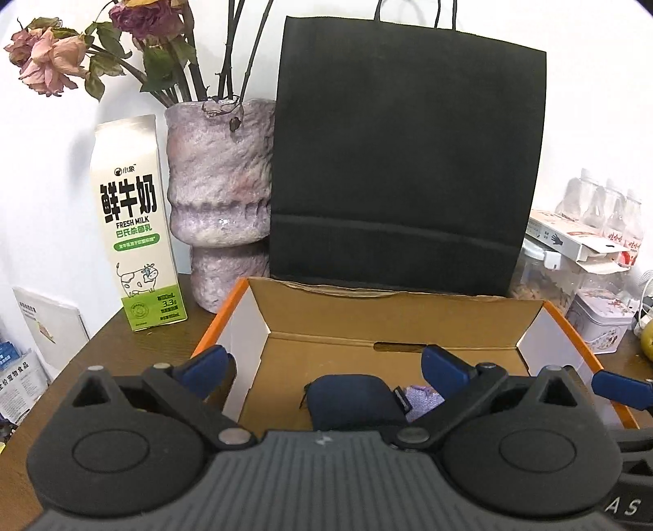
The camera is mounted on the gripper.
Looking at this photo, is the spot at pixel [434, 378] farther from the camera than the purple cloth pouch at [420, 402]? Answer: No.
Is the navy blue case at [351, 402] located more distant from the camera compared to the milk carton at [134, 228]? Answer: No.
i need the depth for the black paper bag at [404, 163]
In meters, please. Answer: It's about 0.25 m away.
